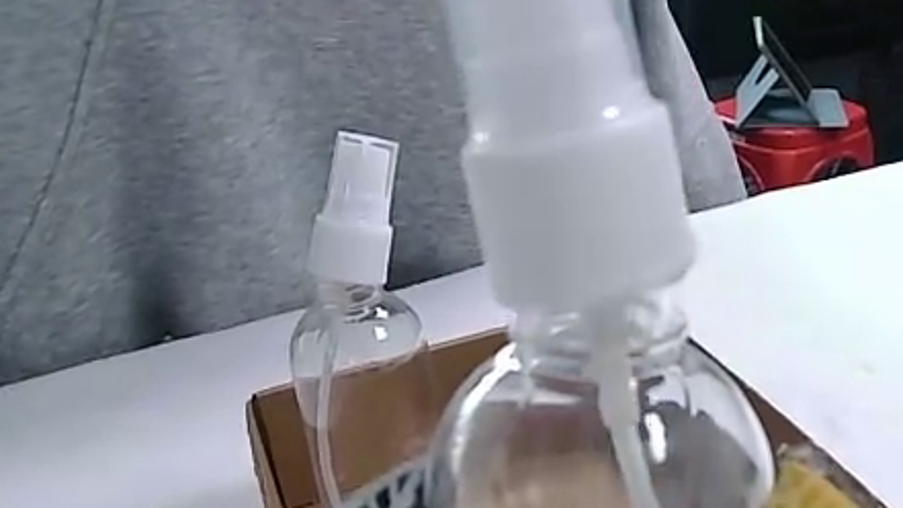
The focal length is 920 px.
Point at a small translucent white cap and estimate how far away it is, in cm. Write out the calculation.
Pixel: (353, 228)
Edges: (345, 280), (367, 136)
Size in pixels = sqrt((367 - 345)^2 + (280 - 136)^2) = 146 px
Physical size ≈ 4.4 cm
Distance from the camera = focal length * physical size / size in pixels = 920 * 4.4 / 146 = 27.7 cm
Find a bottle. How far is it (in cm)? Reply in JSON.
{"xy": [603, 463], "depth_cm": 10.1}
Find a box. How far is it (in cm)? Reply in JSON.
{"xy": [285, 459], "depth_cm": 34.3}
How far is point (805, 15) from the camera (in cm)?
255.3
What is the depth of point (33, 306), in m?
0.482
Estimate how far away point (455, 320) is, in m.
0.499
